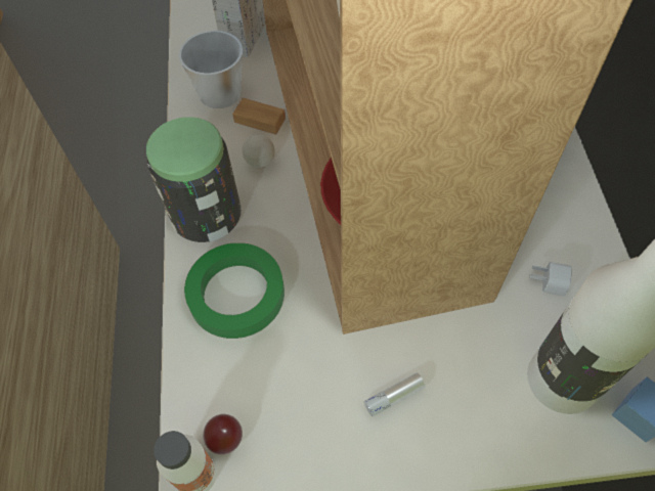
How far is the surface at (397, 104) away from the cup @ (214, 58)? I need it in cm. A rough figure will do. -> approx 56 cm
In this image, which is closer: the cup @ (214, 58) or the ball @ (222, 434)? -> The ball, it seems.
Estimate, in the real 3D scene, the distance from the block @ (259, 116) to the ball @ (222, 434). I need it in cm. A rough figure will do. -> Close to 43 cm.
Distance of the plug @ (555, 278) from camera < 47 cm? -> no
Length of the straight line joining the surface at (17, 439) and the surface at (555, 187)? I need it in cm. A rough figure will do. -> 93 cm or so.
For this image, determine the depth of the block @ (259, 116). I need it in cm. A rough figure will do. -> The camera is 87 cm from the block @ (259, 116).
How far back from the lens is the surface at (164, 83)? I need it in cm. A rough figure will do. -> 211 cm, roughly.
